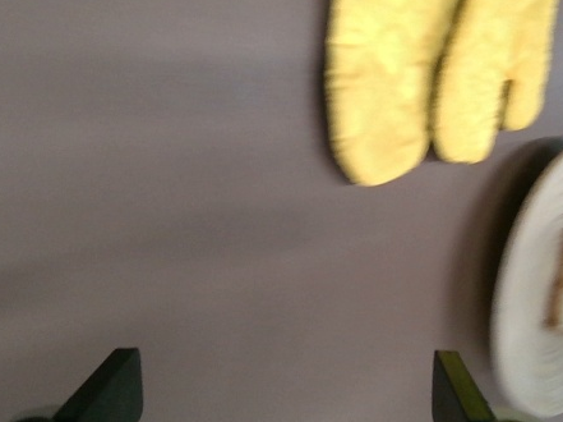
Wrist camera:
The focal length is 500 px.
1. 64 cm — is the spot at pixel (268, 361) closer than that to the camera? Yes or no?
Yes.
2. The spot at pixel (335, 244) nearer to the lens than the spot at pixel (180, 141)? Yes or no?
No.
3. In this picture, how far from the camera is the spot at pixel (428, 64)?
Looks like 35.7 cm.
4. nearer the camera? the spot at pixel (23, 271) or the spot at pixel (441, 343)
That would be the spot at pixel (23, 271).
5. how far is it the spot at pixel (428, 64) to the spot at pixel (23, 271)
29.3 cm or so.
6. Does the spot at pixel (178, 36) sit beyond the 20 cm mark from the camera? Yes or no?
Yes.
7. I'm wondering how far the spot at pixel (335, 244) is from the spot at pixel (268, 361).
Best guess: 9.3 cm.
